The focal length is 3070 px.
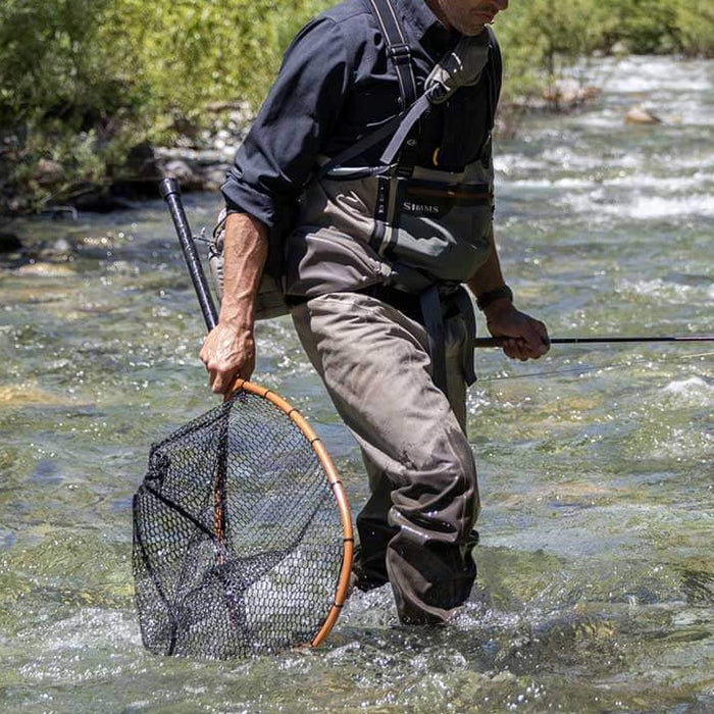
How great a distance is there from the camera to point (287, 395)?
14023mm

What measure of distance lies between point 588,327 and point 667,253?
456cm

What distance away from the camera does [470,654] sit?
754 centimetres

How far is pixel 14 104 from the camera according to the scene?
2228 centimetres

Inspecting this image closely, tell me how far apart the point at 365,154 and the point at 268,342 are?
29.5 ft

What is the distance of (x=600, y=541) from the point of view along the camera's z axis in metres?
9.69

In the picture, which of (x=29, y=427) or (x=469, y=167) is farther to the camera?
(x=29, y=427)

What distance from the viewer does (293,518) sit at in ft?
26.5

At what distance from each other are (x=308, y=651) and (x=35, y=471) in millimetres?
4409

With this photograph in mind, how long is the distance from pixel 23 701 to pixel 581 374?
7.65m

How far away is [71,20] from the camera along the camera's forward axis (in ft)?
76.2

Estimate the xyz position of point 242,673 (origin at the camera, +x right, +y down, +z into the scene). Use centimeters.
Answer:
(-27, 75, 732)

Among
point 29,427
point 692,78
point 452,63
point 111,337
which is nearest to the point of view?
point 452,63

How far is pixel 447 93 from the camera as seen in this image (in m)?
7.21

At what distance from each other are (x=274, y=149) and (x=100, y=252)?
49.2 ft

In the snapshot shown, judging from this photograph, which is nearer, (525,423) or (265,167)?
(265,167)

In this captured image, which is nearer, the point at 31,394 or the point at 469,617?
the point at 469,617

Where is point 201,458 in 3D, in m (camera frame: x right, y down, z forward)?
(-0.41, 0.27, 8.12)

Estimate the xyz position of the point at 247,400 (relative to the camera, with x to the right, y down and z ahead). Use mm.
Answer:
(-266, 105, 7469)

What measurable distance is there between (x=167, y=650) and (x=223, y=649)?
0.81 ft

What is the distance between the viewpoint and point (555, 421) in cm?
1305

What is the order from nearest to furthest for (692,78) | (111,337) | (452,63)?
1. (452,63)
2. (111,337)
3. (692,78)

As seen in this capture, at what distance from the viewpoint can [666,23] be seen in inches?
2509
